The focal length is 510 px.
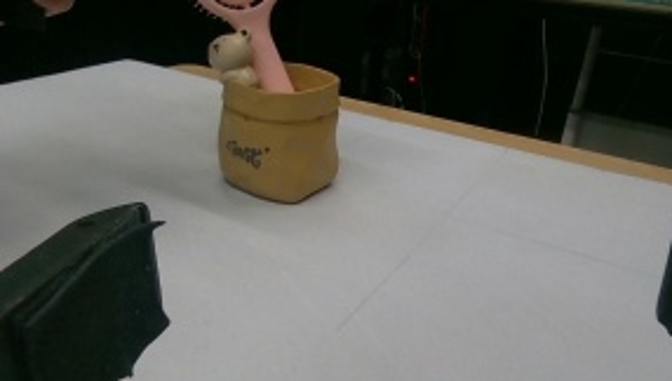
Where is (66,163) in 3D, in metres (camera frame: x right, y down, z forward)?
(-0.201, -0.020, 0.395)

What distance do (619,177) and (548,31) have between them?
1.368m

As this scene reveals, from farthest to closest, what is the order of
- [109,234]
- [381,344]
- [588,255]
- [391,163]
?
[391,163], [588,255], [381,344], [109,234]

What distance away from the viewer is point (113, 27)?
1.167 metres

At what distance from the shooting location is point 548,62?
1619 millimetres

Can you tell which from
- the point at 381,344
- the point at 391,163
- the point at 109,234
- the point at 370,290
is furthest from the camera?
the point at 391,163

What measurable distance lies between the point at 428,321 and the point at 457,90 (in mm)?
1641

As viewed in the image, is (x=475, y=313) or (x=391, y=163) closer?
(x=475, y=313)

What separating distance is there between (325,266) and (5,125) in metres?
0.347

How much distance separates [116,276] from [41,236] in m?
0.264

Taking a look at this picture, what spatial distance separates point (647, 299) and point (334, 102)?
215mm

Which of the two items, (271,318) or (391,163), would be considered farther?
(391,163)

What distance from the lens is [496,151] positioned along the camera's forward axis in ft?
1.441

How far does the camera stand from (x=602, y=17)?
3.346 feet

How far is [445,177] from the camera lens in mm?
390

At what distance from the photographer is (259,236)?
0.307 metres

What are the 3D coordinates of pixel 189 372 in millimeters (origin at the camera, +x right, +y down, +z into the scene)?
(-60, 75, 210)

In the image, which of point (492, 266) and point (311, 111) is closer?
point (492, 266)

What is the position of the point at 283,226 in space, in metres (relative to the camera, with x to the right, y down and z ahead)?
(-0.032, 0.023, 0.317)

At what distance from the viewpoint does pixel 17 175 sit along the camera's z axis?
0.374m

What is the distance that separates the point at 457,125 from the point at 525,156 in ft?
0.420

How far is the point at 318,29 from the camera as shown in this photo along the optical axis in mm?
1666

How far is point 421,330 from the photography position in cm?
23.5
